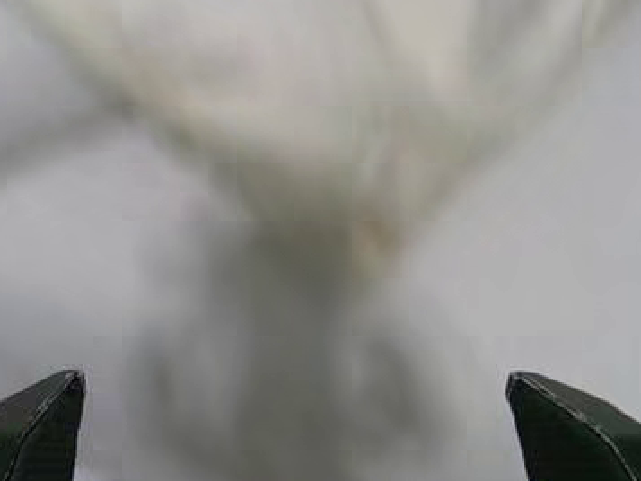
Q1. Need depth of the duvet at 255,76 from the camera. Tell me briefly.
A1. From the viewpoint of this photo, the duvet at 255,76 is 21.0 centimeters away.

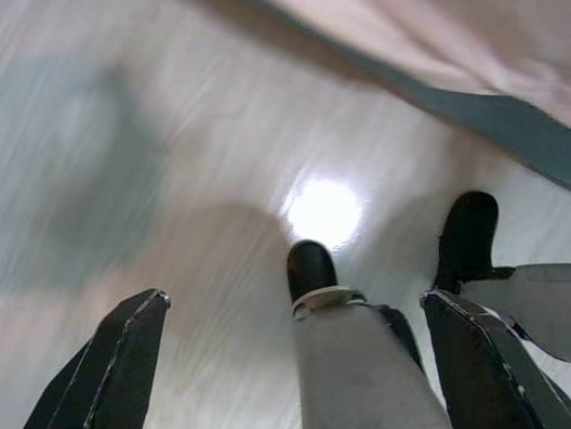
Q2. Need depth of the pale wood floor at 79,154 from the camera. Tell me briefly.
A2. From the viewpoint of this photo, the pale wood floor at 79,154 is 59.5 centimeters away.

